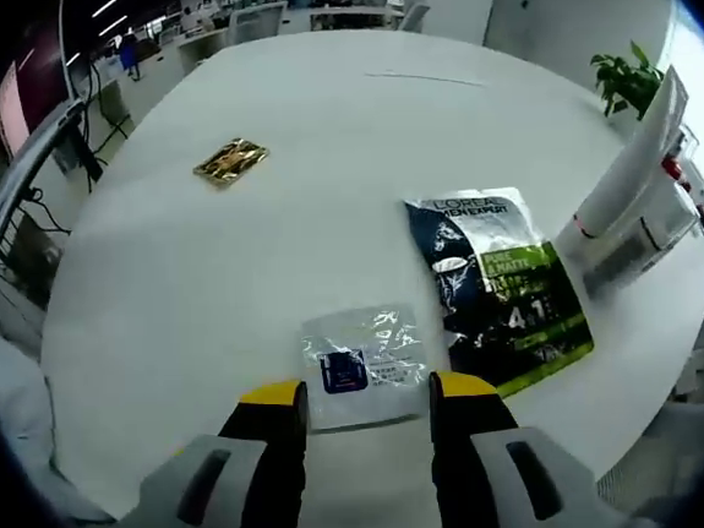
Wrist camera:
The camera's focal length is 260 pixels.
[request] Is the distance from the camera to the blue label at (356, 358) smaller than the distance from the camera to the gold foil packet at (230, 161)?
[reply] yes
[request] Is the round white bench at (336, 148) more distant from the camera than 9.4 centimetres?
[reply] yes
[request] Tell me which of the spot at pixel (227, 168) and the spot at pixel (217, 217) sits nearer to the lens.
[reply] spot at pixel (217, 217)
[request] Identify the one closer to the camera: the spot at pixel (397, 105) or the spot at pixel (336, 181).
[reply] spot at pixel (336, 181)
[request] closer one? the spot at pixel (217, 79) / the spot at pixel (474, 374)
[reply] spot at pixel (474, 374)
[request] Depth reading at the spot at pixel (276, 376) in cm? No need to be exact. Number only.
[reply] 13
